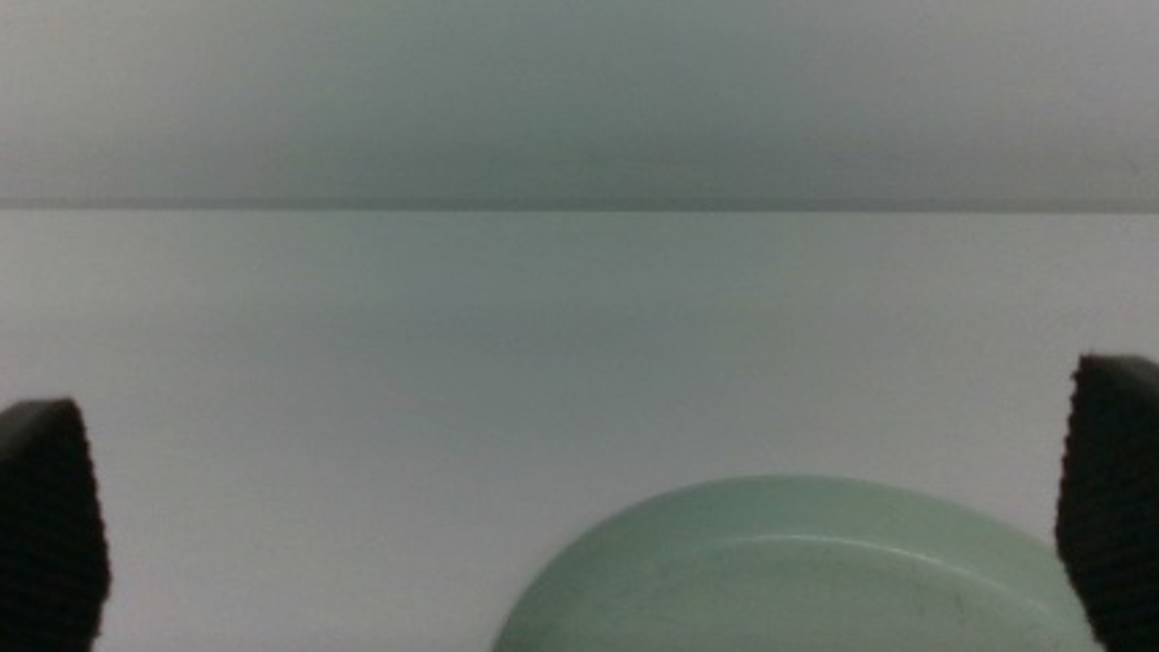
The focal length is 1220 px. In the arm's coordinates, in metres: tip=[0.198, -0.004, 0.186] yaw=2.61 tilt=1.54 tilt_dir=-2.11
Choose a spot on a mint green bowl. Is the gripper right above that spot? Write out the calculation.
Mint green bowl: at (799, 571)
Where the gripper would land: below the image
Offset right in the image ~ 0.080 m
Offset up in the image ~ 0.221 m
Image right, in the arm's axes = (cos(yaw), sin(yaw)) = (cos(2.61), sin(2.61)) = (-0.862, 0.507)
Image up, in the arm's axes = (-sin(yaw), cos(yaw)) = (-0.507, -0.862)
Move = offset right * image right + offset up * image up = 0.080 * (-0.862, 0.507) + 0.221 * (-0.507, -0.862) = (-0.181, -0.150) m
New position = tip + move = (0.198, -0.004) + (-0.181, -0.150) = (0.017, -0.154) m
Length of the move = sqrt((-0.181)**2 + (-0.150)**2) = 0.235 m
Lined up (within 0.02 m)? 0.235 >= 0.02, so no
